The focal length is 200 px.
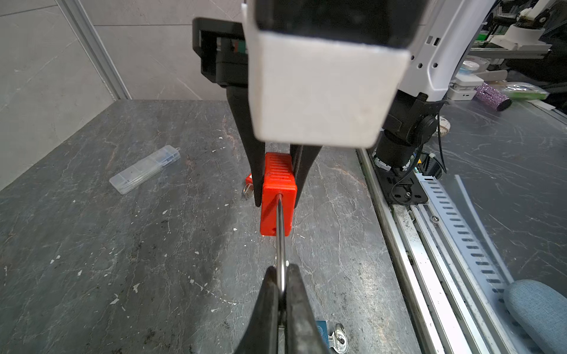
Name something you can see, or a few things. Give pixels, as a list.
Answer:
- clear plastic case (144, 170)

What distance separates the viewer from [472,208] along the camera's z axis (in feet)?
1.116

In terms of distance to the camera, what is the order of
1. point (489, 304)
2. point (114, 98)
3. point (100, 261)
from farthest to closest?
point (114, 98) → point (100, 261) → point (489, 304)

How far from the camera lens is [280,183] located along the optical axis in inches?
4.68

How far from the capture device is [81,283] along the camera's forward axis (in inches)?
10.55

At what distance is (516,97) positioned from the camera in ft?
1.950

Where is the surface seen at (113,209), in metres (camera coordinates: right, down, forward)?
(-0.298, 0.069, 0.349)

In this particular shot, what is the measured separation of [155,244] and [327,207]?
0.280 metres

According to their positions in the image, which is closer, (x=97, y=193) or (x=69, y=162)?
(x=97, y=193)

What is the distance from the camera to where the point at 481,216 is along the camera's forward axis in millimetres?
329

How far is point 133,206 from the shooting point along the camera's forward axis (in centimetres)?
35.4

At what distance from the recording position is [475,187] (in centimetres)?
37.1

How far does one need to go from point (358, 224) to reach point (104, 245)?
398 mm

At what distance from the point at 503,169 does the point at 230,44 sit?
562mm

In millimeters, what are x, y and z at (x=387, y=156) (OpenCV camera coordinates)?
(198, -19, 378)

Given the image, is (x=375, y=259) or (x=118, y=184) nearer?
(x=375, y=259)

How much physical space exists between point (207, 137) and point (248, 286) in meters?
0.347

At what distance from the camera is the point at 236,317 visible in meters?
0.240
